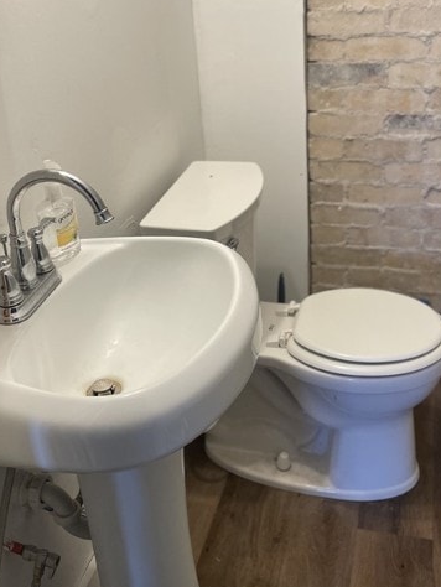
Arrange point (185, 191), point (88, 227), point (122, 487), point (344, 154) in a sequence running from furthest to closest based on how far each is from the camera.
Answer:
point (344, 154) → point (185, 191) → point (88, 227) → point (122, 487)

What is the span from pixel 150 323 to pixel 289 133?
1.03 metres

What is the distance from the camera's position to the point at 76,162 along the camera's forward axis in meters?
1.50

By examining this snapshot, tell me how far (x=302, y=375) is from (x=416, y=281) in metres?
0.71

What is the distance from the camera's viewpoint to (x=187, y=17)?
2.04 metres

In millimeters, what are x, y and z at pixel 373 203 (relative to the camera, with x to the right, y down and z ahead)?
(455, -267, 2257)

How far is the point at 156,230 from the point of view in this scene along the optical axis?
67.6 inches

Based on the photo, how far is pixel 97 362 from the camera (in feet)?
4.25

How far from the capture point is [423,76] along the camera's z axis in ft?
6.72

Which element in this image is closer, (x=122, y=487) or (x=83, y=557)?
(x=122, y=487)

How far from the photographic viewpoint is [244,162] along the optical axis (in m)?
2.08

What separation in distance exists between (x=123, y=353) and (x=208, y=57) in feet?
3.71

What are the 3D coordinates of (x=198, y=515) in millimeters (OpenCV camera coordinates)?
(-53, 545, 1938)

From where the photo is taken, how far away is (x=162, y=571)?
1.32 metres

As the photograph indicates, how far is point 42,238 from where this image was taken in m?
1.26

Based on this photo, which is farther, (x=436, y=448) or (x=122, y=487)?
(x=436, y=448)

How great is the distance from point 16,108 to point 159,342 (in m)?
0.47

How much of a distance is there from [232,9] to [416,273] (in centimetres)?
96

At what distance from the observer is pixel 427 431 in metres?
2.17

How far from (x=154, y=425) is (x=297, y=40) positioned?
1422 mm

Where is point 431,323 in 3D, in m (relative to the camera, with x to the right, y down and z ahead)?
(0.51, 0.07, 1.86)

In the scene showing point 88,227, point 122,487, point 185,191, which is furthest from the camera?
point 185,191

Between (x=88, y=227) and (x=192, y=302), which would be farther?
(x=88, y=227)
